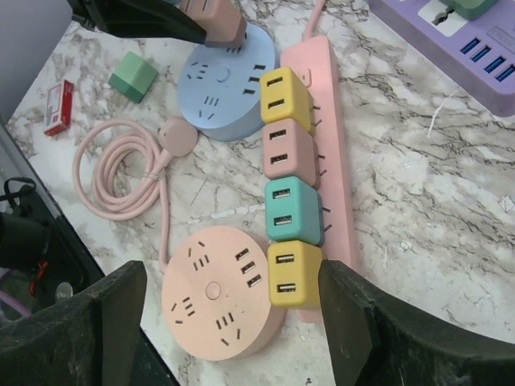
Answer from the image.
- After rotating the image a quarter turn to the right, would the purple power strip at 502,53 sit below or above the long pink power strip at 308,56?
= below
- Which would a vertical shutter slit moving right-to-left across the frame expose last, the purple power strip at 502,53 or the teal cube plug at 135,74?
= the teal cube plug
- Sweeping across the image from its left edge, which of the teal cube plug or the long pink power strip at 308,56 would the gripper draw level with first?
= the teal cube plug
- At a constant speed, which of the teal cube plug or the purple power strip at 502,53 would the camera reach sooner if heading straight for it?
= the purple power strip
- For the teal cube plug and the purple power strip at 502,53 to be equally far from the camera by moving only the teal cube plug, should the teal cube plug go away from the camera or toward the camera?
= toward the camera
